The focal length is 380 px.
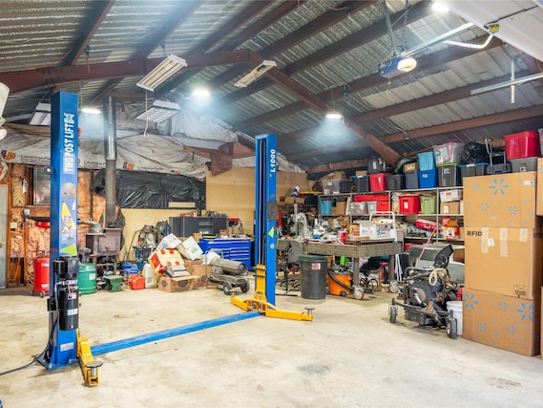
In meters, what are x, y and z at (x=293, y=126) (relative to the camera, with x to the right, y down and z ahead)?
(0.54, -1.91, 9.33)

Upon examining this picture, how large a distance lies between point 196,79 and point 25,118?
3.35 meters

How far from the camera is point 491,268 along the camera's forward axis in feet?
12.8

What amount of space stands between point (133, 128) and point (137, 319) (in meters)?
4.94

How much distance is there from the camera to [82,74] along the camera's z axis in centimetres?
496

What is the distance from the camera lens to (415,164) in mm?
8244

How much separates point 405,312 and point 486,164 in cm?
378

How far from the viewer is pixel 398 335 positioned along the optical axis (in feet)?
13.7

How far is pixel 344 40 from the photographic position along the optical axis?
603cm

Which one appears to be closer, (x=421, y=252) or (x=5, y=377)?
(x=5, y=377)

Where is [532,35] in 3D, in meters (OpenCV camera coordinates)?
(2.08, -1.34, 3.07)

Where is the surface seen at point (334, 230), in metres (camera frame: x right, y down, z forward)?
(1.50, 0.64, 9.09)

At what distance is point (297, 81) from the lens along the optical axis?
24.3ft

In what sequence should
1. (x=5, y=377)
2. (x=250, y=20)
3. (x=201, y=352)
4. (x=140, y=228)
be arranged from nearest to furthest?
(x=5, y=377)
(x=201, y=352)
(x=250, y=20)
(x=140, y=228)

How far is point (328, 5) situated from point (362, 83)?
6.20 feet

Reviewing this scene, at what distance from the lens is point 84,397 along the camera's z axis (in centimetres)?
269

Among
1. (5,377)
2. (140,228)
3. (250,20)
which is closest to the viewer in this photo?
(5,377)

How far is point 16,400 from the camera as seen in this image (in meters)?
2.61

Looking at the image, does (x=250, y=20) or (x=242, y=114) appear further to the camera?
(x=242, y=114)

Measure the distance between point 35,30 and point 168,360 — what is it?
143 inches

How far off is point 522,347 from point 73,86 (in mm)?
7424

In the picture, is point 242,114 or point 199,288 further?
point 242,114

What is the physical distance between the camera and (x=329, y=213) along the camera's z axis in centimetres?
1016
